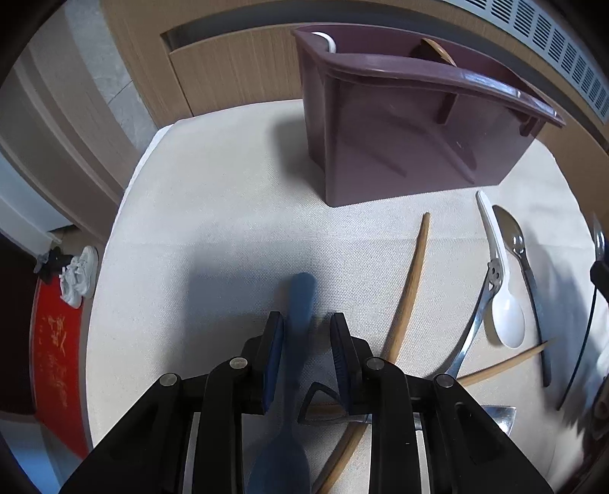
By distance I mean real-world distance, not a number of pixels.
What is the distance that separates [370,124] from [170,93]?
26.3 cm

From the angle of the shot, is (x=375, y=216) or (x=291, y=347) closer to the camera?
(x=291, y=347)

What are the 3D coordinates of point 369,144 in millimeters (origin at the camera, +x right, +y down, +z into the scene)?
(31, -55, 103)

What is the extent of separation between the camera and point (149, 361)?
0.115 meters

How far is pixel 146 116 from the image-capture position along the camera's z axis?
21.1cm

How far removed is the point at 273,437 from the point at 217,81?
1.069ft

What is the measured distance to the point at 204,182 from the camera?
0.171 meters

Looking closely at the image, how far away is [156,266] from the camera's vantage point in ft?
0.465

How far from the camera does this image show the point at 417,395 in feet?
0.204

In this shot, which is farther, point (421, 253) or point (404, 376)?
point (421, 253)

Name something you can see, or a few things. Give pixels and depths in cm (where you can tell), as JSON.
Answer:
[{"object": "blue spoon", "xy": [301, 300], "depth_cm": 13.0}, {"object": "purple utensil caddy", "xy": [411, 125], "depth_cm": 9.2}, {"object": "small metal spoon", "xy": [512, 232]}]

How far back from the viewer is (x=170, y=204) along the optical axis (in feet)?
0.537

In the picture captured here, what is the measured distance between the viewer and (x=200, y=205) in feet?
0.529

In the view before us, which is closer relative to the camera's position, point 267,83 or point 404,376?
point 404,376

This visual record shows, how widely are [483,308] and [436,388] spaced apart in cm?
9.6

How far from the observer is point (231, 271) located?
0.139m

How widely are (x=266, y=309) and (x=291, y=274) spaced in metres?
0.025

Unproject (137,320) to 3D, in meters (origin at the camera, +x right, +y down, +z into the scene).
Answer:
(-0.115, 0.044, 0.125)
